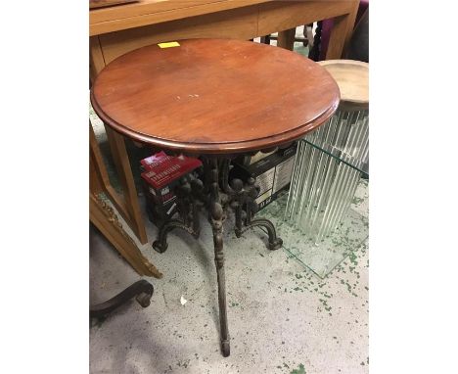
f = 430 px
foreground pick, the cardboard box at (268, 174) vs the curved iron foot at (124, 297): curved iron foot
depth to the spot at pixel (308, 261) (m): 1.49
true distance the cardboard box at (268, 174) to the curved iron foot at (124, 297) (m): 0.65
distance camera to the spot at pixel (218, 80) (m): 1.02
